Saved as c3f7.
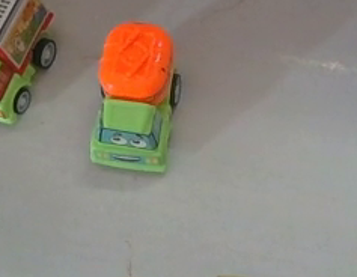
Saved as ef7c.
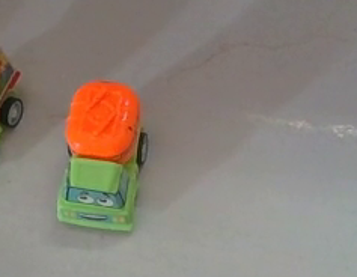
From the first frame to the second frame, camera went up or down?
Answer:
up
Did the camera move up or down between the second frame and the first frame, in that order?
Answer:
down
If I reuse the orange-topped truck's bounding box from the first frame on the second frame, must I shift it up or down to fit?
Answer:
down
